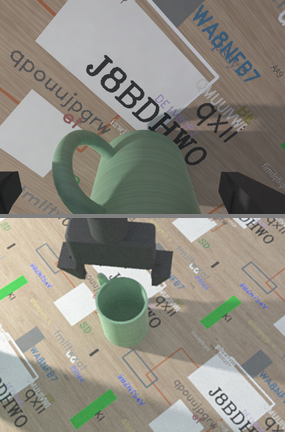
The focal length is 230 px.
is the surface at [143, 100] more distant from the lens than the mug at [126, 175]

yep

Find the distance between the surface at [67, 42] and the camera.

158 mm

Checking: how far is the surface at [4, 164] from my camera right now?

194 mm

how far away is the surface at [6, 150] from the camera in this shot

189 mm

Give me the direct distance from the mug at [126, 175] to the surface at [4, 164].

125 mm

